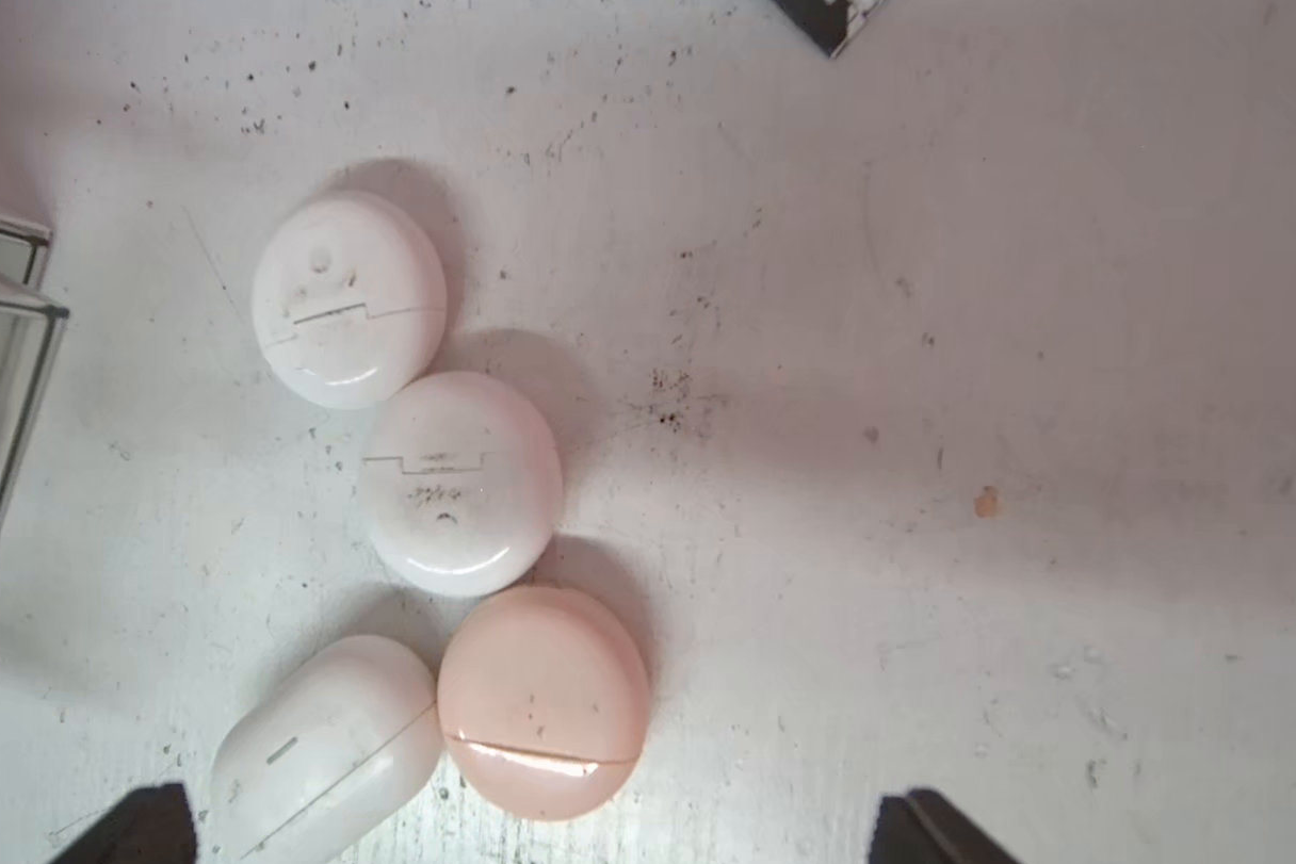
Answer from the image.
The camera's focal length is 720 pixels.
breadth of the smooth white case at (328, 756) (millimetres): 38
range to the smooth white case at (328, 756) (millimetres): 168
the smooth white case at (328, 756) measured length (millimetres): 65
